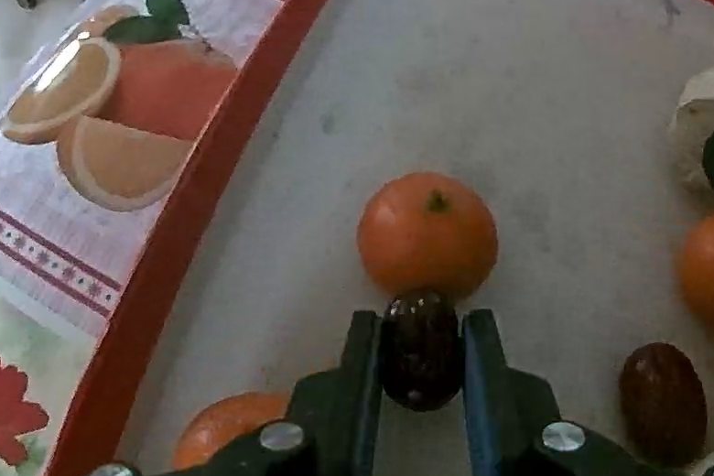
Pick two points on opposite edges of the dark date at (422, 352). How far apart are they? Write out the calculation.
Real span ~ 2.5 cm
Endpoints: (422, 292), (422, 411)
Span in pixels = 411 - 292 = 119 px
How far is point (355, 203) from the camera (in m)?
0.154
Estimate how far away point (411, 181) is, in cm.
13.5
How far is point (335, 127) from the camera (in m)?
0.166
